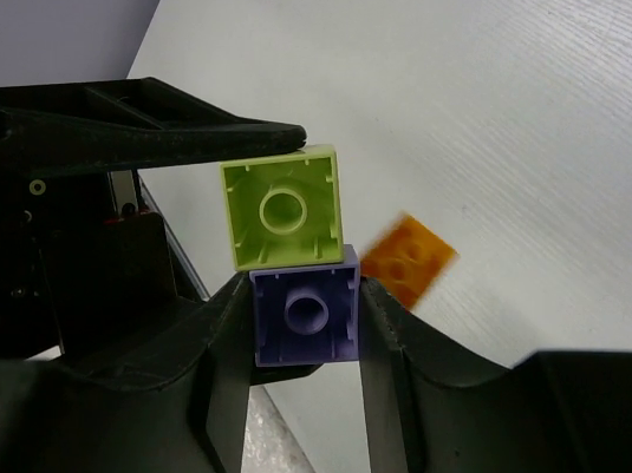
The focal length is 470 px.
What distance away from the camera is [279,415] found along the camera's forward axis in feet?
1.47

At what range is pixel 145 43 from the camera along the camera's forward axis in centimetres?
62.1

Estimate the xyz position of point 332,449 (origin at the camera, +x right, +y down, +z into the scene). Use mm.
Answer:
(14, 185, 408)

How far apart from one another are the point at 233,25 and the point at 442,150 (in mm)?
295

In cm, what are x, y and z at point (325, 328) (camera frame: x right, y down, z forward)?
(0.3, 2.8, 14.4)

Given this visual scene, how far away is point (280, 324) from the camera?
0.14m

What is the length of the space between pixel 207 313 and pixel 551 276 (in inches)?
10.20

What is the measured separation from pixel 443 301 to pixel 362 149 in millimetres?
141

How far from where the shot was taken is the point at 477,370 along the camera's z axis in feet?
0.24

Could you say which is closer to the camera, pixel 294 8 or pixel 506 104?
pixel 506 104

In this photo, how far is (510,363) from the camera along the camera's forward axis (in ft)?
1.03

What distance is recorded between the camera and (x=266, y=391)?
1.513 feet

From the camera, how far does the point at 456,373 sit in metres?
0.07

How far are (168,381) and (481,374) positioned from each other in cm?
4.5

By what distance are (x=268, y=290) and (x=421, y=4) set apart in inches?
12.19

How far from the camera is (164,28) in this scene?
1.937 ft

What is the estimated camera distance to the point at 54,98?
5.77 inches

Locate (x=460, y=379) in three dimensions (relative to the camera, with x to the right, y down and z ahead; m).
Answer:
(0.020, 0.020, 0.067)

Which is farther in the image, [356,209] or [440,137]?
[356,209]

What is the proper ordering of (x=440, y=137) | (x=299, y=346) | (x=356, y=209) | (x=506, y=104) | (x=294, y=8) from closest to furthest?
(x=299, y=346)
(x=506, y=104)
(x=440, y=137)
(x=356, y=209)
(x=294, y=8)

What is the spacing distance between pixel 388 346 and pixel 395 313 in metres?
0.02

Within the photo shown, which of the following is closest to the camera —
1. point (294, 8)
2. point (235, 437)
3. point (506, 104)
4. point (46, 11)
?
point (235, 437)

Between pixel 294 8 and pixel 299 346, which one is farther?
pixel 294 8
